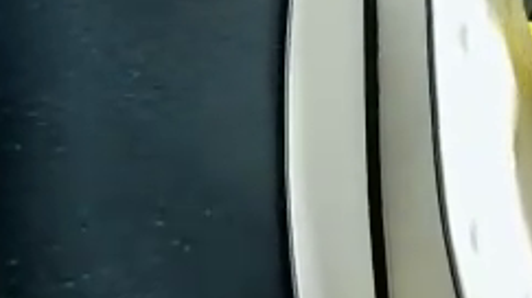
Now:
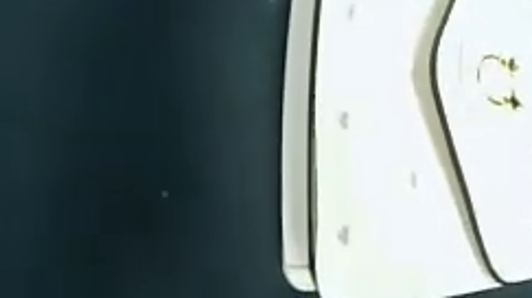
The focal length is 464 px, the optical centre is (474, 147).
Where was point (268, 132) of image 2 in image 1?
[267, 227]
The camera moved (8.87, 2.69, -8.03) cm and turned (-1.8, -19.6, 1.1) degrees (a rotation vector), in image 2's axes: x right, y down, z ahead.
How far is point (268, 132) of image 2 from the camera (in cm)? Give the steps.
Match in image 1: (267, 227)
Lens distortion: too large to triangulate
Depth by eye: about 21.5 cm
